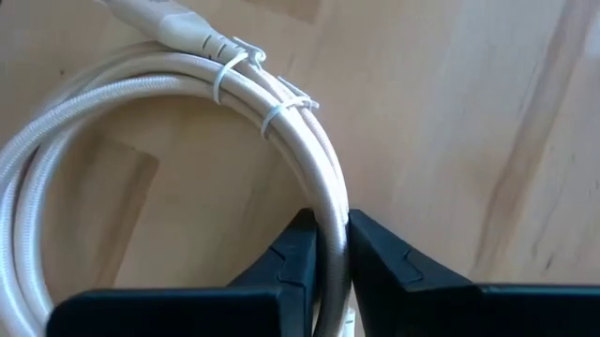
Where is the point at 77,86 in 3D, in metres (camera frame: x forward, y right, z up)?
(0.099, -0.075, 0.027)

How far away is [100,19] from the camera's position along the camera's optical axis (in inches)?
4.47

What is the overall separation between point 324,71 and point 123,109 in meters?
0.07

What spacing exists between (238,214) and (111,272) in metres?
0.05

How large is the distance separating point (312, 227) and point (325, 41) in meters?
0.06

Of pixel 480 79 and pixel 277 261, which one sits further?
pixel 480 79

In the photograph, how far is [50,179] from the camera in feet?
0.33

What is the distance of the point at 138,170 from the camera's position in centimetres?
10.8

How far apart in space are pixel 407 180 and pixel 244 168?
0.181 ft

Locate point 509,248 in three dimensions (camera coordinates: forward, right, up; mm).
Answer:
(96, 65, -25)

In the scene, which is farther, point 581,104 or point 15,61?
point 15,61

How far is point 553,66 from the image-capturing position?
0.10 m

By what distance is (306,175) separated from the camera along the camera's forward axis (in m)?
0.09

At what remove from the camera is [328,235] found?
3.41 inches

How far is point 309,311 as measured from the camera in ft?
0.26

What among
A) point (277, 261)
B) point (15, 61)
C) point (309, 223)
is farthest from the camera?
point (15, 61)

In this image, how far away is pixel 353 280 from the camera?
90mm
